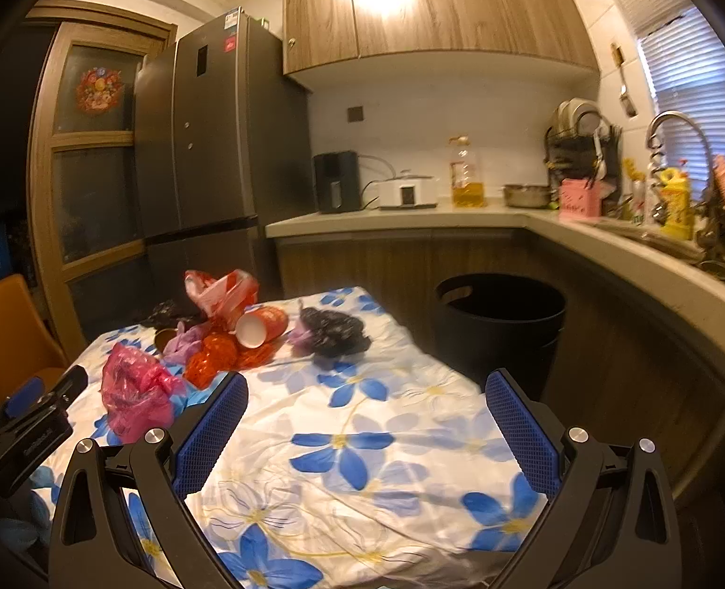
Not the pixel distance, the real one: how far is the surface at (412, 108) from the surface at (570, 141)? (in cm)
The distance is about 83.8 cm.
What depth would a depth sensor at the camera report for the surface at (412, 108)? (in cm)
130.3 cm from the camera.
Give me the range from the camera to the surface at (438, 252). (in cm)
Close to 100.1 cm.
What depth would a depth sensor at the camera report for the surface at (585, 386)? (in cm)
About 47.3 cm from the camera.
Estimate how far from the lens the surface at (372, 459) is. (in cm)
Its depth is about 25.4 cm.
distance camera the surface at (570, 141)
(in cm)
It's roughly 97.7 cm from the lens.
